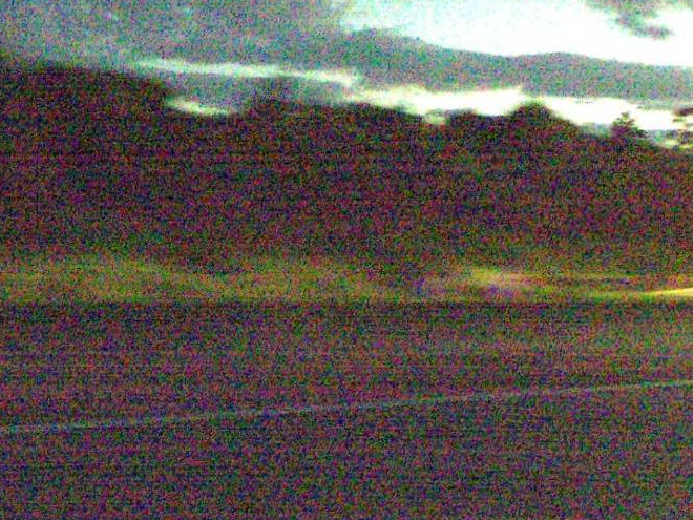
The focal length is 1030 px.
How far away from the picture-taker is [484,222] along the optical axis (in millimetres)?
52761

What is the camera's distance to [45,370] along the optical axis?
34.3 ft

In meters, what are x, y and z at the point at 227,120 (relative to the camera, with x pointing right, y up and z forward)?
(-5.39, 6.05, 46.65)

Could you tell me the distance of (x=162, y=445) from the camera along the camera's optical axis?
7.98 meters

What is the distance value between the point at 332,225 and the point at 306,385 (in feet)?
108

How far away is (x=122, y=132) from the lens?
39530mm

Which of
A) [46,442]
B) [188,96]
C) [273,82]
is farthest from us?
[273,82]

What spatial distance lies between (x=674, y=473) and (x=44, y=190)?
98.7 feet

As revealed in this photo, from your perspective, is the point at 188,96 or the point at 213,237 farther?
the point at 188,96

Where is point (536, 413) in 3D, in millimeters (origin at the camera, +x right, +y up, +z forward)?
(1847, -1488, 11094)

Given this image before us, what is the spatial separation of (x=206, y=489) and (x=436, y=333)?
26.2ft

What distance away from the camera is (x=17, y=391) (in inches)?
397

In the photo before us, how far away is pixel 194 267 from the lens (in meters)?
37.4

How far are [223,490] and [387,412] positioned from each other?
162 inches

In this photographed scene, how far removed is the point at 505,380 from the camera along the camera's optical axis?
14032 mm

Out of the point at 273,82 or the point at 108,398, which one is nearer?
the point at 108,398

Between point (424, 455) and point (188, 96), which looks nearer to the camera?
point (424, 455)

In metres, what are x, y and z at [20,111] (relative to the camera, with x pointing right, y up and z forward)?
(-11.77, 5.22, 36.19)

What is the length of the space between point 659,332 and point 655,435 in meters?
7.60

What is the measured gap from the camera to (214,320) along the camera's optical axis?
470 inches

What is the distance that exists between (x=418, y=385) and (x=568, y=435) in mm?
3458

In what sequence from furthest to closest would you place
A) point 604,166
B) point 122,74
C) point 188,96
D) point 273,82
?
1. point 604,166
2. point 273,82
3. point 188,96
4. point 122,74

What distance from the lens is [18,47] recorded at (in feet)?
125
